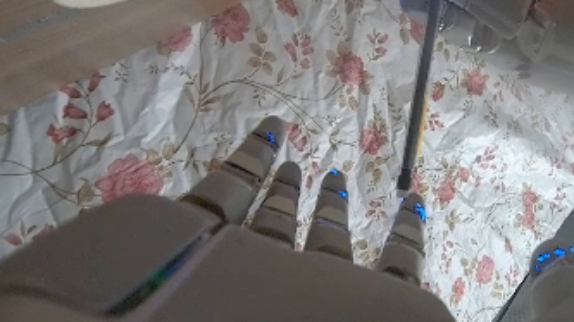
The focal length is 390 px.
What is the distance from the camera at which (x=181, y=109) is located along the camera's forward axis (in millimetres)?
607

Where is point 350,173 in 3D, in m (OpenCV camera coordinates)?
(0.121, 0.020, 0.695)

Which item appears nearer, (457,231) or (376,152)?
(376,152)

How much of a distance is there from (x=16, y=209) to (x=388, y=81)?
565mm

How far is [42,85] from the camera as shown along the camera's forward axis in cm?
48.3

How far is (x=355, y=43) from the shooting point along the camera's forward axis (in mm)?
692

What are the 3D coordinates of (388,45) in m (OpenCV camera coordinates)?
(0.197, -0.204, 0.711)

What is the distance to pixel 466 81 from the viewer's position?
30.52 inches

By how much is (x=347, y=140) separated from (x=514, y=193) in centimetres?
49.0

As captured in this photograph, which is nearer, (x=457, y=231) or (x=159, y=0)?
(x=159, y=0)

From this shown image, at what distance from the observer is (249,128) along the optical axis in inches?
24.91

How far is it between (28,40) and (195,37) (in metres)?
0.30

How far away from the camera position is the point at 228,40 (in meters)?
0.63

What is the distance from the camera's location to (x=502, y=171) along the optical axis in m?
0.83

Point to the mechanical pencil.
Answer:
[416,99]

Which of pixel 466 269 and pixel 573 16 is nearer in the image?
pixel 573 16

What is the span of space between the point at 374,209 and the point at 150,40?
43.6 centimetres

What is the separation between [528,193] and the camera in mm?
874
